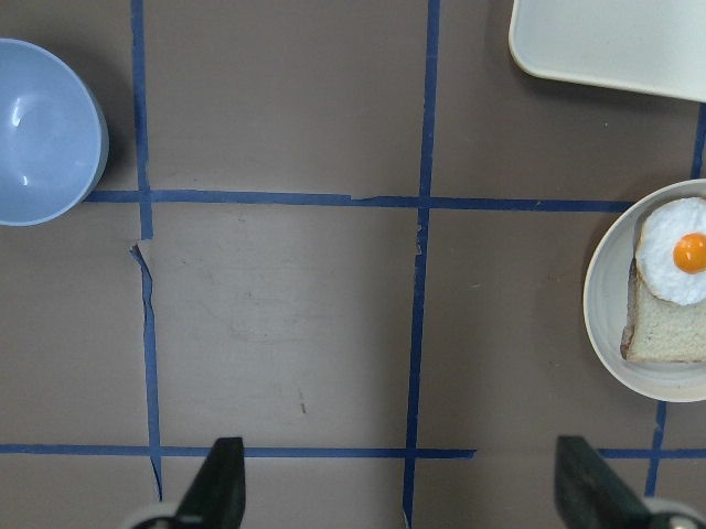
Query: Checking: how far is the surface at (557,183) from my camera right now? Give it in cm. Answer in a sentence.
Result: From the lens, the surface at (557,183) is about 44.9 cm away.
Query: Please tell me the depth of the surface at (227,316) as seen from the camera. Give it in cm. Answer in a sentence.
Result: Along the camera's viewing axis, the surface at (227,316) is 45.9 cm out.
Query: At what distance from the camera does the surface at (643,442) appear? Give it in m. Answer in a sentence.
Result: Seen from the camera, the surface at (643,442) lies at a depth of 0.496 m.
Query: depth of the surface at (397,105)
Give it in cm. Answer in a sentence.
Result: The distance between the lens and the surface at (397,105) is 43.3 cm.
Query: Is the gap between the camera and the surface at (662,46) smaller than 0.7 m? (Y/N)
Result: Y
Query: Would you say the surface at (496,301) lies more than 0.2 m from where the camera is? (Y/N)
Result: Y
